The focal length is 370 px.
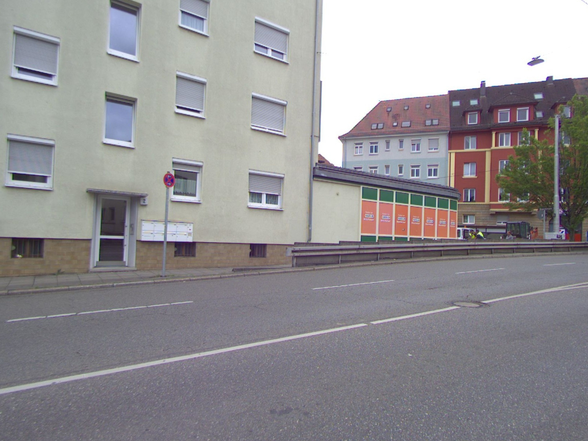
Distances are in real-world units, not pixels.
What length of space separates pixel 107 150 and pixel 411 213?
1480 cm

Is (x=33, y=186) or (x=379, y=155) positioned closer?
(x=33, y=186)

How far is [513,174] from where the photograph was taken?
88.7 ft

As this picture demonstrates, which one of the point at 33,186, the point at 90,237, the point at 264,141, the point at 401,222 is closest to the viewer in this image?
the point at 33,186

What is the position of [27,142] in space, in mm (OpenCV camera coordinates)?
(-7559, -2136, 10111)

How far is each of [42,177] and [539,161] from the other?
34.7 m

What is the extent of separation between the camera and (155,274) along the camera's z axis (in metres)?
10.3

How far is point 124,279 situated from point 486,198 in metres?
48.0

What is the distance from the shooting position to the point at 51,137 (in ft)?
33.9

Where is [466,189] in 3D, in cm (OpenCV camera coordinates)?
(2237, -392, 4873)

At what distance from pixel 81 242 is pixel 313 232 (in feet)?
29.1

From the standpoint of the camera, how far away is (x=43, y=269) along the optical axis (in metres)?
10.2

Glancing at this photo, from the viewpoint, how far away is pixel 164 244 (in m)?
12.3

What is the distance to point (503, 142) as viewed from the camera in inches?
1854

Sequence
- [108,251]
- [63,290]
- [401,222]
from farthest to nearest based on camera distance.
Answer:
[401,222] → [108,251] → [63,290]

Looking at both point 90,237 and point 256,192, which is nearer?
point 90,237

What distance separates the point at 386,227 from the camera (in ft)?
60.8

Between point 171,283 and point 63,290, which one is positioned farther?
point 171,283

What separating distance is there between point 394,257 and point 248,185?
672cm

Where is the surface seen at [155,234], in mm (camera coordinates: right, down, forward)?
(-4577, 444, 11910)

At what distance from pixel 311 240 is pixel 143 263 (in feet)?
19.3

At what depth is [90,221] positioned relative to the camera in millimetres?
10934

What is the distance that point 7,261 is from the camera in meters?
9.75
